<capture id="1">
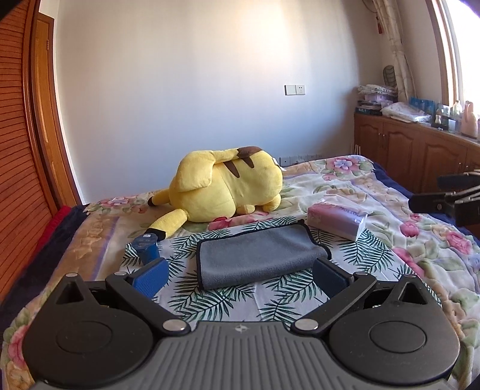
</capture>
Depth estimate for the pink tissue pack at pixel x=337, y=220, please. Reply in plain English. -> The pink tissue pack at pixel x=337, y=220 lies at roughly 52.2cm from the camera.
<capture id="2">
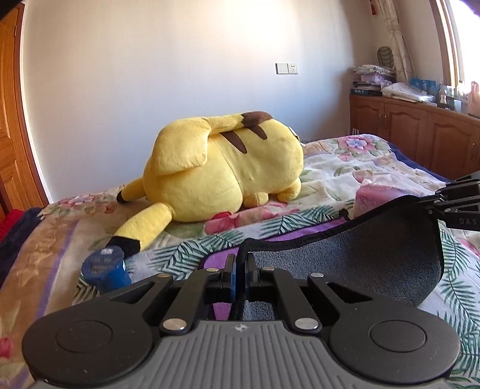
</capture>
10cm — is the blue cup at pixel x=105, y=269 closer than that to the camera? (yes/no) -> No
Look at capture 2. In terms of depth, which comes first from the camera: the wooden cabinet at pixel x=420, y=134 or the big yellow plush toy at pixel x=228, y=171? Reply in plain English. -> Comparing how far the wooden cabinet at pixel x=420, y=134 and the big yellow plush toy at pixel x=228, y=171 are from the camera, the nearer is the big yellow plush toy.
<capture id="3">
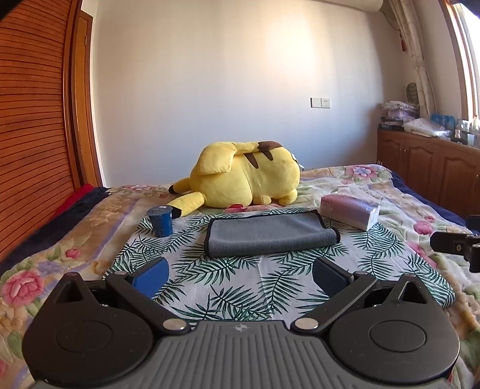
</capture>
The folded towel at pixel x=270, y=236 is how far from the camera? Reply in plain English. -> From the viewpoint of this photo, the folded towel at pixel x=270, y=236 is 48.0cm away.
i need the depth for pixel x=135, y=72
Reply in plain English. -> Looking through the camera, pixel x=135, y=72 is about 136.3cm away.
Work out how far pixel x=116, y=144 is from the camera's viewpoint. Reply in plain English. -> Pixel x=116, y=144 appears at a camera distance of 157.3cm.
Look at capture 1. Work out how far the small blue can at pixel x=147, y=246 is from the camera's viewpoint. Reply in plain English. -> Along the camera's viewing axis, the small blue can at pixel x=147, y=246 is 46.8cm out.
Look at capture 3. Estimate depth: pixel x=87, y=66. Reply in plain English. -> In camera coordinates, pixel x=87, y=66 has a depth of 121.8cm.
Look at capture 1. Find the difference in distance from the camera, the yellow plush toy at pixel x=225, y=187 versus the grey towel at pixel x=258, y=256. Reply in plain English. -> Taking the grey towel at pixel x=258, y=256 as the reference, the yellow plush toy at pixel x=225, y=187 is farther away by 19.2cm.
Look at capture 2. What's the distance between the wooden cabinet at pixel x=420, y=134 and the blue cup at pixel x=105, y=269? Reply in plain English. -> The vector from the wooden cabinet at pixel x=420, y=134 to the blue cup at pixel x=105, y=269 has a length of 154.4cm.
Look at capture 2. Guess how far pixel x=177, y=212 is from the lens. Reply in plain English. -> From where the picture was taken, pixel x=177, y=212 is about 42.3cm away.
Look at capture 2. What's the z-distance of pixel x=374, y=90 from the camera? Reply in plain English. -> Judging by eye, pixel x=374, y=90 is 125.0cm from the camera.
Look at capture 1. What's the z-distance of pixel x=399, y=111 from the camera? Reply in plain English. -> The z-distance from the camera to pixel x=399, y=111 is 117.3cm.
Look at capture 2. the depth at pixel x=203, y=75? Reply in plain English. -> Pixel x=203, y=75 is at a depth of 119.1cm.
